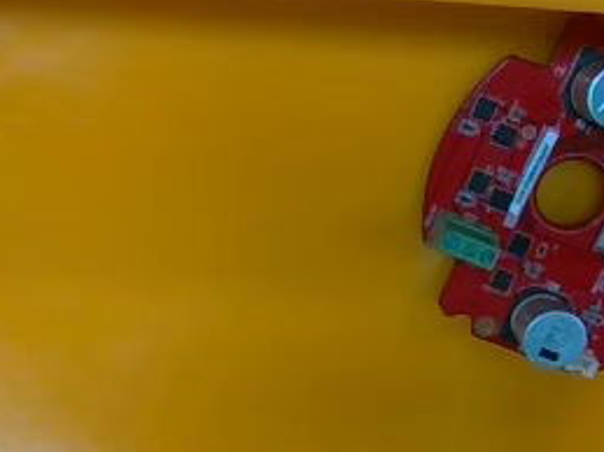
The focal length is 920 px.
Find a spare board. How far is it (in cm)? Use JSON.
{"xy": [598, 227], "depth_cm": 24.3}
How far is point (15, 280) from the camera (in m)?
0.251
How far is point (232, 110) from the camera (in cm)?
23.7
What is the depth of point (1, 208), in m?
0.244
